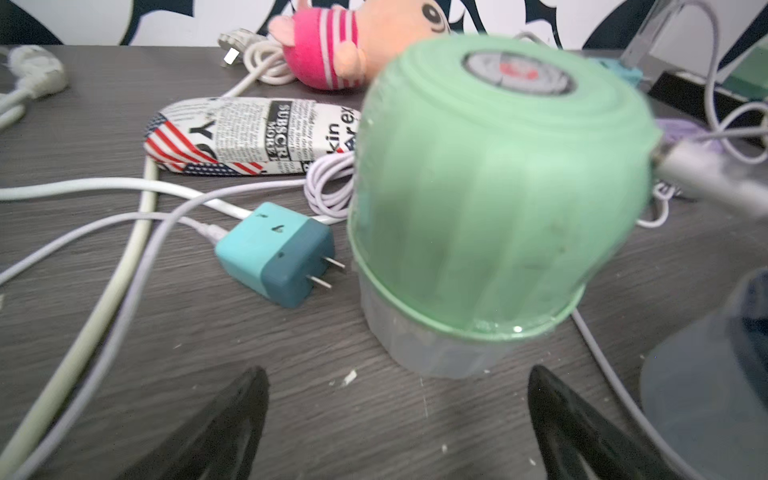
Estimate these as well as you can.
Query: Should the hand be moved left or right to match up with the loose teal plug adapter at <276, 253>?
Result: Left!
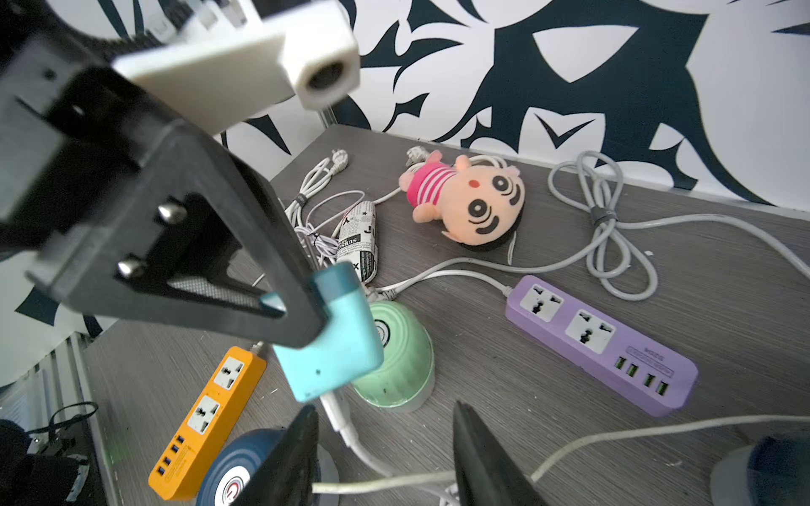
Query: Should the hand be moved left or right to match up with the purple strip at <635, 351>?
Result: Right!
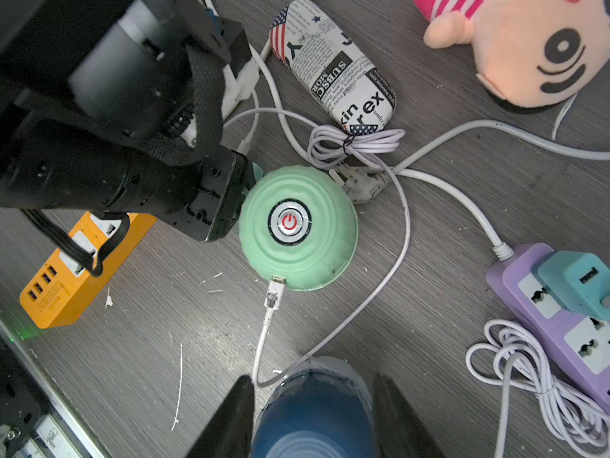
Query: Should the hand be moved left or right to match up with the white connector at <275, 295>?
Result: Left!
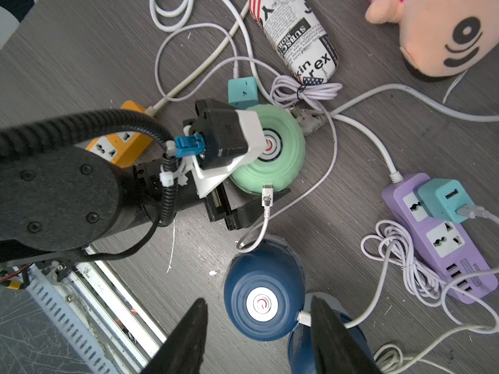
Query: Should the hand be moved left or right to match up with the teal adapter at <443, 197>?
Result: Right!
